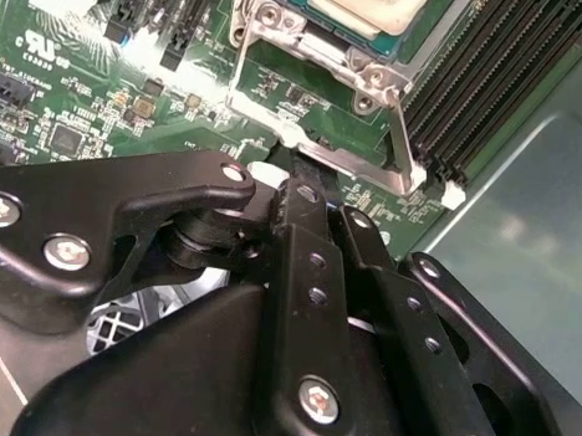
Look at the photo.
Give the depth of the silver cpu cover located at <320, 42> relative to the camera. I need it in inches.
7.0 in
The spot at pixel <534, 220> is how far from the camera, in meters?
0.186 m
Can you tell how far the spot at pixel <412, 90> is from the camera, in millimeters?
194 mm
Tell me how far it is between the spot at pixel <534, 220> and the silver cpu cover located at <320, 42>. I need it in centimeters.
10.2 cm
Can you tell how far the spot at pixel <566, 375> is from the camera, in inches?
5.9 in
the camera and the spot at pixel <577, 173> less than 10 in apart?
Yes
